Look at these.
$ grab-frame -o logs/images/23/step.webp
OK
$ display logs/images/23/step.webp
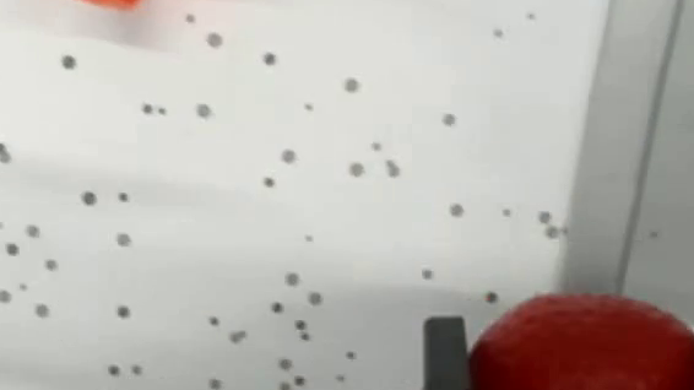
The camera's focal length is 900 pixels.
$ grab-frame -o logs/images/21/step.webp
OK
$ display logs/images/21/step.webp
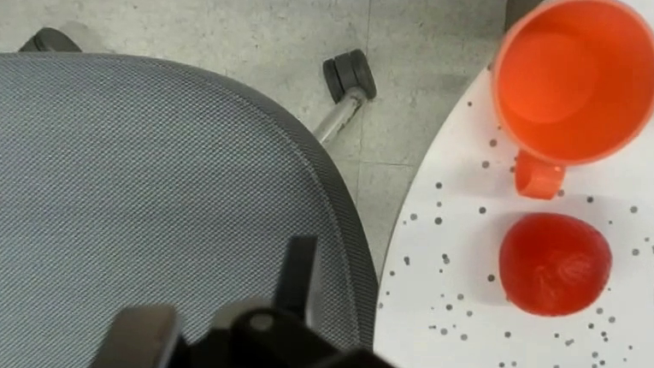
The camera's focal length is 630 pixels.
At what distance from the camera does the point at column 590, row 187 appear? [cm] 25.7 centimeters
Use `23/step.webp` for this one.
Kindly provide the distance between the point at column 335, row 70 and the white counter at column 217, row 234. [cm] 4.8 centimeters
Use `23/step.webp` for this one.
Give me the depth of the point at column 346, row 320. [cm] 21.8 centimeters
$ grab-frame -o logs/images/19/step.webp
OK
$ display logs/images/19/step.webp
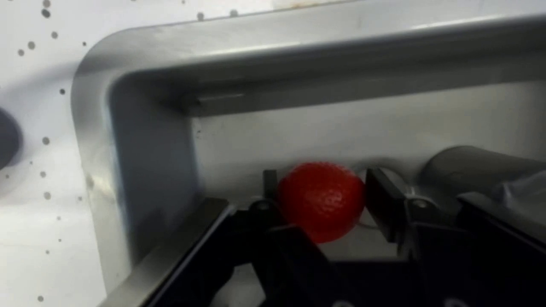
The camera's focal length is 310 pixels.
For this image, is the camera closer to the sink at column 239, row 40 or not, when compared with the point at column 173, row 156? Yes
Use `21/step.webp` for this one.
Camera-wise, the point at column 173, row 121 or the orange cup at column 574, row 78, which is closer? The orange cup at column 574, row 78
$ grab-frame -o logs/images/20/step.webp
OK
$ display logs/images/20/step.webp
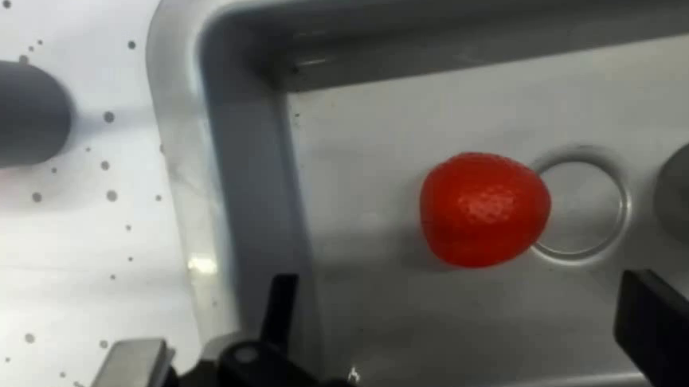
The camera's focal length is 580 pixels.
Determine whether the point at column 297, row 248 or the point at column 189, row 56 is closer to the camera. The point at column 189, row 56
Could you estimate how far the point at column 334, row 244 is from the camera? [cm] 23.3 centimeters
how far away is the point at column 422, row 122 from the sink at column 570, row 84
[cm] 5.5 centimeters
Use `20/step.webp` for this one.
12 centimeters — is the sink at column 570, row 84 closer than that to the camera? No
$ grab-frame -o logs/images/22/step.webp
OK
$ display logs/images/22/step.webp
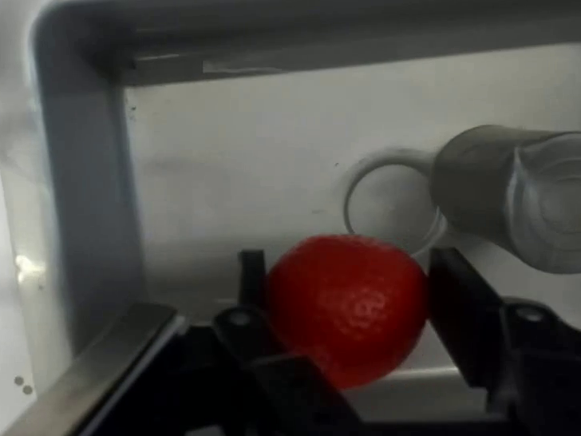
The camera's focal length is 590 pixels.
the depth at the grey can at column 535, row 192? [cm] 16.6 centimeters
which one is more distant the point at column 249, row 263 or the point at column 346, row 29 The point at column 346, row 29
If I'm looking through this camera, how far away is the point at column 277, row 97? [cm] 22.7 centimeters
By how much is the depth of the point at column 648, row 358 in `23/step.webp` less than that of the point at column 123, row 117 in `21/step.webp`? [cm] 21.8 centimeters
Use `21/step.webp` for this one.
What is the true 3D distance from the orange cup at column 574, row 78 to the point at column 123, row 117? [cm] 24.8 centimeters
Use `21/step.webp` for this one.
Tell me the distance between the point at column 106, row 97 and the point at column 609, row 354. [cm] 29.8 centimeters
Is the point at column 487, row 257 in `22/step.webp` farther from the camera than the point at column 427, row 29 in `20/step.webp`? Yes
